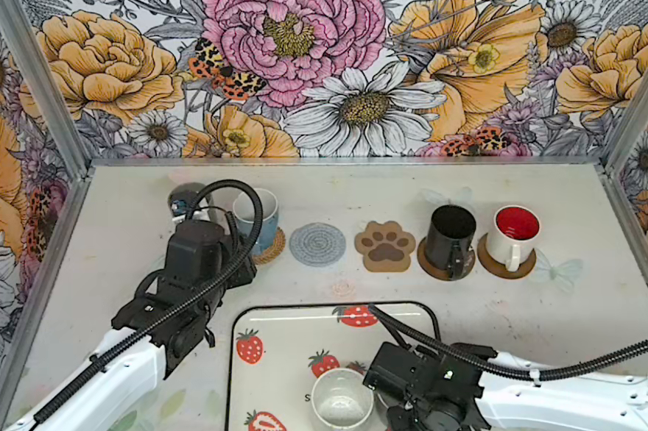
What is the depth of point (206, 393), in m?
0.901
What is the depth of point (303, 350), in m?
0.955
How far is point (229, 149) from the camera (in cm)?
127.3
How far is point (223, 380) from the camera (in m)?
0.915
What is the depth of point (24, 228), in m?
1.060
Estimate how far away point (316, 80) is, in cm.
112.5
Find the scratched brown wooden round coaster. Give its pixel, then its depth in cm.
(423, 249), 107.5 cm
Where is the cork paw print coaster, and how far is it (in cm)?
(384, 247), 109.8 cm
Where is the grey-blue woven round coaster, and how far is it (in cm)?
(314, 244), 109.4 cm
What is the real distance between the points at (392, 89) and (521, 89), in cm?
26.6
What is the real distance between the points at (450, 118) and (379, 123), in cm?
15.1
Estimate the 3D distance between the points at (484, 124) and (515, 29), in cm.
23.4
